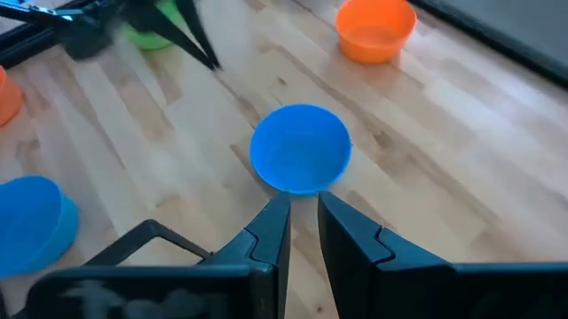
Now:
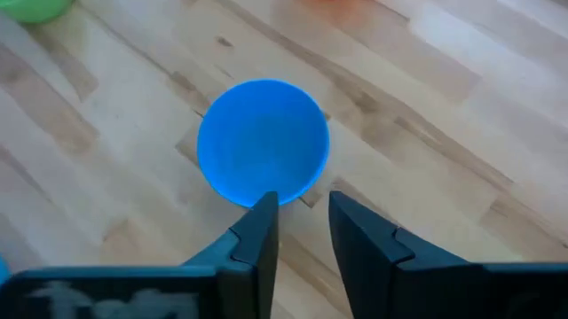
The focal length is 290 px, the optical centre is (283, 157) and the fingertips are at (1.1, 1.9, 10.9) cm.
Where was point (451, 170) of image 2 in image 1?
[447, 201]
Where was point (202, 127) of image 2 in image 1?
[254, 135]
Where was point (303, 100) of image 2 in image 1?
[335, 124]
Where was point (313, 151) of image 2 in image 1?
[334, 164]
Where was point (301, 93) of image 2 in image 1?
[334, 117]
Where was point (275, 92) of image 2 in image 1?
[314, 117]
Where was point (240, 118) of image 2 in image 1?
[285, 132]
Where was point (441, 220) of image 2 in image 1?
[436, 238]
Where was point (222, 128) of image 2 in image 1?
[270, 135]
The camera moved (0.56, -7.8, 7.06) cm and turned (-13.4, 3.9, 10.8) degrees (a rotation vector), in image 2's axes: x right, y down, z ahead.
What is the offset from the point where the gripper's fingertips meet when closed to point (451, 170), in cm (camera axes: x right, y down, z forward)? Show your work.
Match in image 1: (447, 201)
Lens distortion: small
Without the rotation = (447, 201) rotated by (13.4, -3.9, -10.8) degrees = (421, 104)
Disparity in y = 104 − 170 = -66 px
Pixels from centre = 104 − 157 = -53 px
Depth = (focal length × move down − pixels from centre × move ahead) ÷ disparity = (290 × (-7.8) − (-53) × 7.06) ÷ (-66) = (-2262 − (-374.18)) ÷ (-66) = -1887.82 ÷ (-66) = 28.6 cm
Right of the camera ≈ 16.8 cm
Down from the camera ≈ 1.3 cm
From the fingertips = (right, down, depth) − fingertips = (16.8, 1.3, 28.6) − (1.1, 1.9, 10.9) = (15.7, -0.6, 17.7) cm
Between the fingers? no
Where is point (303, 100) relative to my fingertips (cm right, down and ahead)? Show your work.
Match in image 1: (335, 124)
Lens distortion: small
Without the rotation = (335, 124) rotated by (13.4, -3.9, -10.8) degrees = (303, 45)
Disparity in y = 45 − 100 = -55 px
Pixels from centre = 45 − 157 = -112 px
Depth = (focal length × move down − pixels from centre × move ahead) ÷ disparity = (290 × (-7.8) − (-112) × 7.06) ÷ (-55) = (-2262 − (-790.72)) ÷ (-55) = -1471.28 ÷ (-55) = 26.8 cm
Right of the camera = (x − centre x) × depth ÷ focal length = (303 − 283) × 26.8 ÷ 290 = 1.8 cm
Down from the camera = (y − centre y) × depth ÷ focal length = (100 − 157) × 26.8 ÷ 290 = -5.3 cm
From the fingertips = (right, down, depth) − fingertips = (1.8, -5.3, 26.8) − (1.1, 1.9, 10.9) = (0.7, -7.2, 15.9) cm
Between the fingers? no
